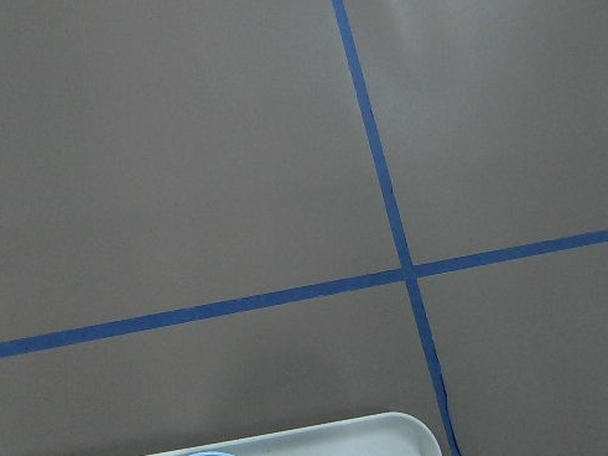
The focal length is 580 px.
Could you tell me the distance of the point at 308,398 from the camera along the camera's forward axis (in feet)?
1.32

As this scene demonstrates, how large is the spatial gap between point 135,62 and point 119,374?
0.779ft

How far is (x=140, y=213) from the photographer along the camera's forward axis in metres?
0.42

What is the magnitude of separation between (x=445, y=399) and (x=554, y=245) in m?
0.16

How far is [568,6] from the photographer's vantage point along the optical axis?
1.819 feet

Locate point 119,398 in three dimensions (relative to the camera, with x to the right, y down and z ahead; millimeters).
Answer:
(-121, 112, 381)

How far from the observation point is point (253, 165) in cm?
44.7

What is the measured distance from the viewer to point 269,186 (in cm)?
44.5

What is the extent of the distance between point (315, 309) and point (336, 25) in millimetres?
248

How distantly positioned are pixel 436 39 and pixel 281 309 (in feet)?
0.92

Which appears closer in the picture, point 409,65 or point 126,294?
point 126,294

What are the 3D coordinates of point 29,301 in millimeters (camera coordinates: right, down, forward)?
(-184, 49, 390)

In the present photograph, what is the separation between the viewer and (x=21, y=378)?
1.231 feet

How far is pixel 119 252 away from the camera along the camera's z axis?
41.0 cm

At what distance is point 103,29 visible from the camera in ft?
1.51

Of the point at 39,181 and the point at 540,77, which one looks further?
the point at 540,77

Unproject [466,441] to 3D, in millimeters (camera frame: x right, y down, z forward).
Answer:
(118, 155, 412)

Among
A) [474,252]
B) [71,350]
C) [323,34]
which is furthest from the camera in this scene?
[323,34]

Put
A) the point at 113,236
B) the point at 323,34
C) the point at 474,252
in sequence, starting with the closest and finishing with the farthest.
the point at 113,236 → the point at 474,252 → the point at 323,34

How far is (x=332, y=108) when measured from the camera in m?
0.47

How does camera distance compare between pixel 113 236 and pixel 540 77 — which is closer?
pixel 113 236

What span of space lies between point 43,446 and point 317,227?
0.773ft

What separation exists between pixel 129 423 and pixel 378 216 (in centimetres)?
23.3
